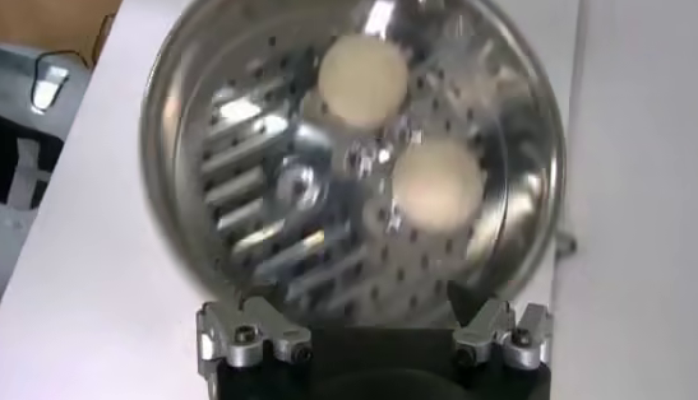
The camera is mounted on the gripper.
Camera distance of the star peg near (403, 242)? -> I'd need a view that shows the star peg, and this one doesn't.
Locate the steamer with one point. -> (204, 145)
